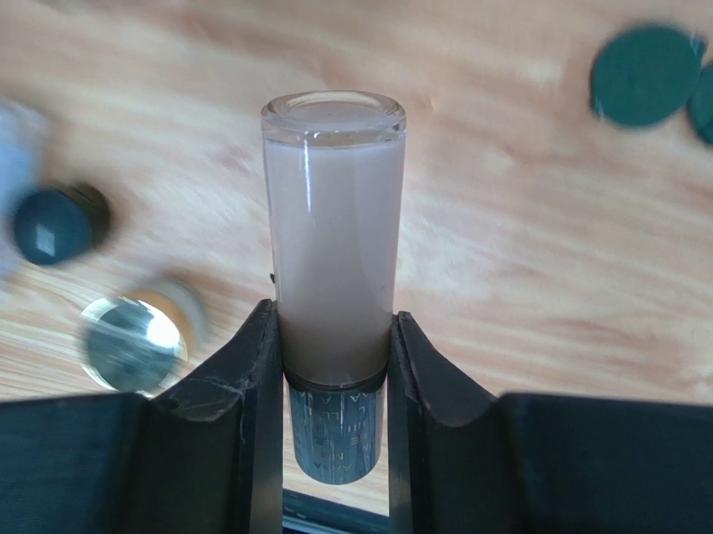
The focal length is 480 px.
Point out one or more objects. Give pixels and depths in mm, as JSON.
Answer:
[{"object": "tan tube", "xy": [332, 239], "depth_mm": 101}]

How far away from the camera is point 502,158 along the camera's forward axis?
0.892 feet

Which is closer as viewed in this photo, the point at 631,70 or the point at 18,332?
the point at 631,70

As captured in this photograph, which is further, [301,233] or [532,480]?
[301,233]

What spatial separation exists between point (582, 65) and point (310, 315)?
232 millimetres

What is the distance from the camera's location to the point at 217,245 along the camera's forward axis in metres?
0.29

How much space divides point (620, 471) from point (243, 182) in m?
0.27

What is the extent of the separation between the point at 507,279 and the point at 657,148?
0.356 ft

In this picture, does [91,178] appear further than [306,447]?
Yes

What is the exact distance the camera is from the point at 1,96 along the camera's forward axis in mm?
270

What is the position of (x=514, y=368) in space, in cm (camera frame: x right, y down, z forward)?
(9.8, 6.3, 29.9)

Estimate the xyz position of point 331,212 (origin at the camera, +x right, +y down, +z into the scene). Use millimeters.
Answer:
(-5, -11, 97)

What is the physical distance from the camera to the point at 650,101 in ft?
0.85

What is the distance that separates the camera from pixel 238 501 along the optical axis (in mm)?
85

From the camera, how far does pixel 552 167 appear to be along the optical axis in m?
0.27

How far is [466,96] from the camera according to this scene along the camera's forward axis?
0.27 metres

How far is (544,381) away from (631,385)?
54 mm

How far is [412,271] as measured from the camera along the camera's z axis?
287 mm
